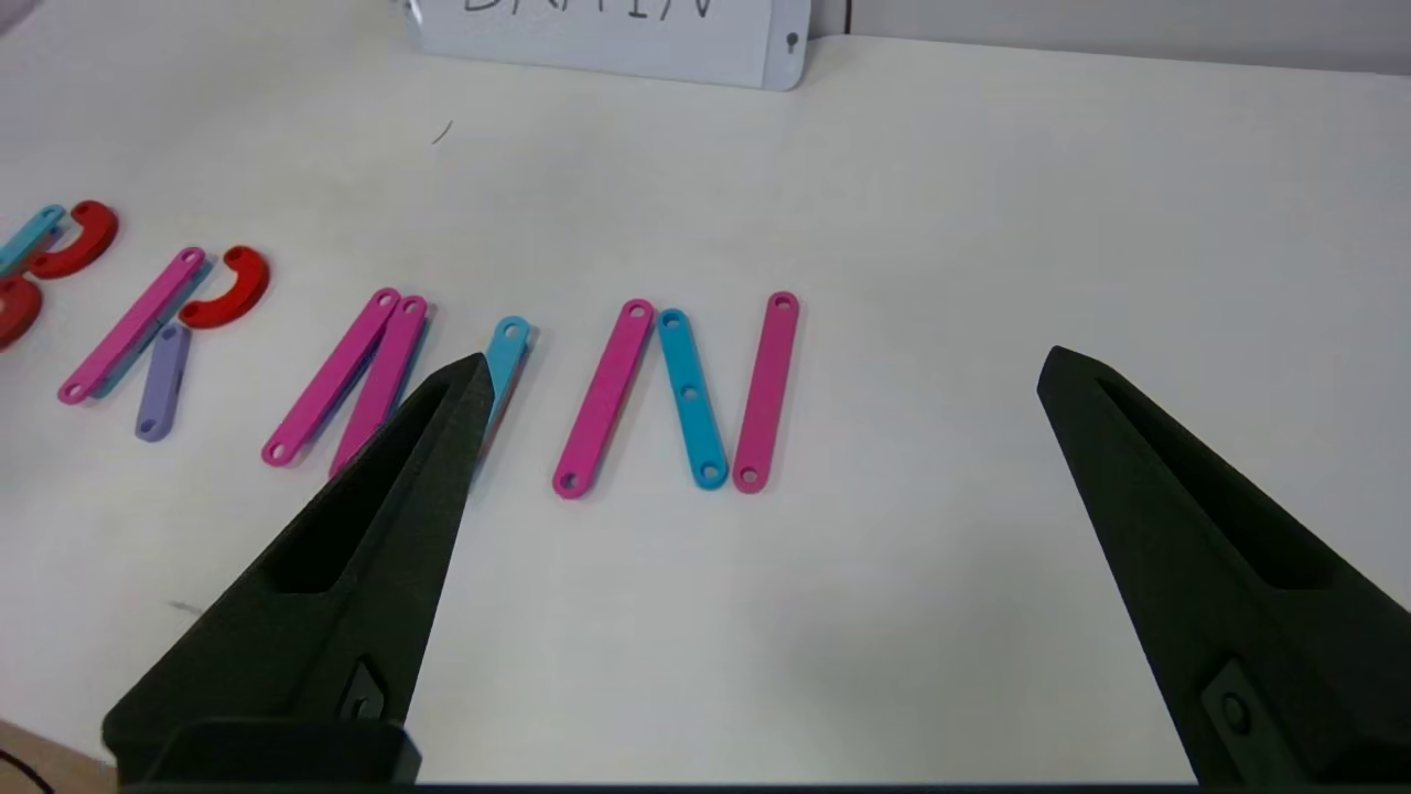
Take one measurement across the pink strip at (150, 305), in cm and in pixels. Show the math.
Actual size ≈ 12.9 cm
Edges: (66, 402), (200, 248)
Apparent size = √((200 − 66)² + (402 − 248)²) = 204 px
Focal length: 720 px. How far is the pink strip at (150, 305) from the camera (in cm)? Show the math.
Depth = focal length × actual size / apparent size = 720 × 12.9 / 204 = 45.5 cm
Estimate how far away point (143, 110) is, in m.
0.609
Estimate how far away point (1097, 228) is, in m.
0.429
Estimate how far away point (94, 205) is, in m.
0.541
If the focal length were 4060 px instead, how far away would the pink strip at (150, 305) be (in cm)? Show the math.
Depth = focal length × actual size / apparent size = 4060 × 12.9 / 204 = 256.7 cm
